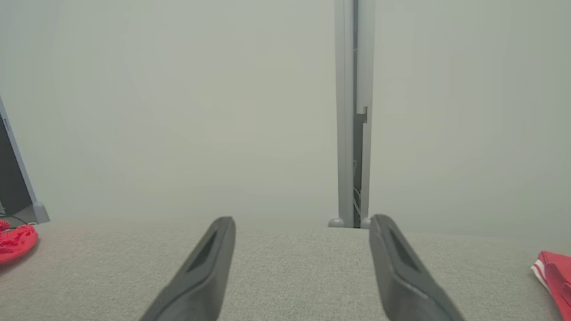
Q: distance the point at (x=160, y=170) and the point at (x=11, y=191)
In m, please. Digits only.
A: 1.329
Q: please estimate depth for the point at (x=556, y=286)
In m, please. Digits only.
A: 0.287
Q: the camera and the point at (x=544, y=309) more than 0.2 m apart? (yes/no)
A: yes
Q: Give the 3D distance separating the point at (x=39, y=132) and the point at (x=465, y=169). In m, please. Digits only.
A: 1.123
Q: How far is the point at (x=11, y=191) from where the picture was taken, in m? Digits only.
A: 1.706
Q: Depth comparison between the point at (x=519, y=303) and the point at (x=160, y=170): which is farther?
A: point at (x=160, y=170)
